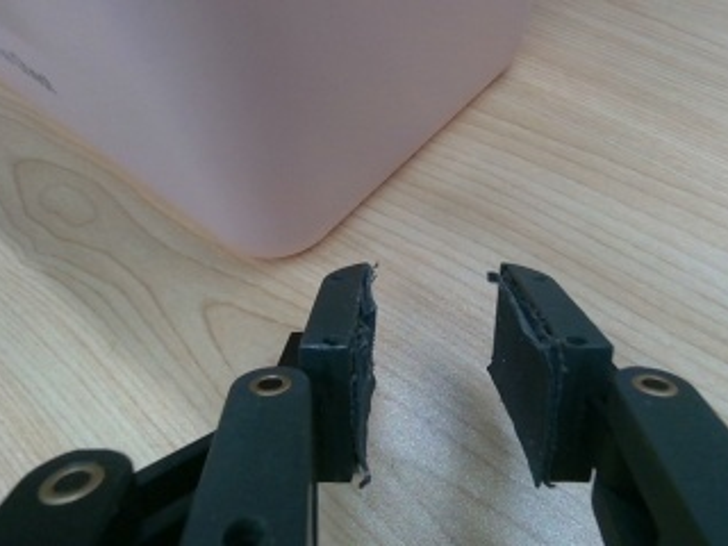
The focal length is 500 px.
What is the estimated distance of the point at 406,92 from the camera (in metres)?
0.142

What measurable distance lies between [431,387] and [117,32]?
0.329 ft

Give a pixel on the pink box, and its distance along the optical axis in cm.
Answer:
[253, 103], 10.5 cm

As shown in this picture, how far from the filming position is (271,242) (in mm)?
140

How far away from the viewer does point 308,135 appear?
0.393ft

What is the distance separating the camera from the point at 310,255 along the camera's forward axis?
0.153 meters

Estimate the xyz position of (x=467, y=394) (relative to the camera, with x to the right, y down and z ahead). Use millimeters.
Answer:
(27, 31, 126)

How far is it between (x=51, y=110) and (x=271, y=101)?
11.8cm

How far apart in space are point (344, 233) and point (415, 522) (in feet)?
0.277

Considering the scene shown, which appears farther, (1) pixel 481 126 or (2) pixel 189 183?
(1) pixel 481 126

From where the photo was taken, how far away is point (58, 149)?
0.610 feet

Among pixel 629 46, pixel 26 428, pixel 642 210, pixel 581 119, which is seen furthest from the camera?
pixel 629 46

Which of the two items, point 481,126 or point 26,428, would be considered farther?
point 481,126

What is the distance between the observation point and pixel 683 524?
47mm

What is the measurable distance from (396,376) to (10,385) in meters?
0.103

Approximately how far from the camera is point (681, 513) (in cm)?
4.8

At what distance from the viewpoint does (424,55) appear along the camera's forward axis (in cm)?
14.0

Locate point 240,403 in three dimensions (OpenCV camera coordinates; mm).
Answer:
(-16, 17, 66)
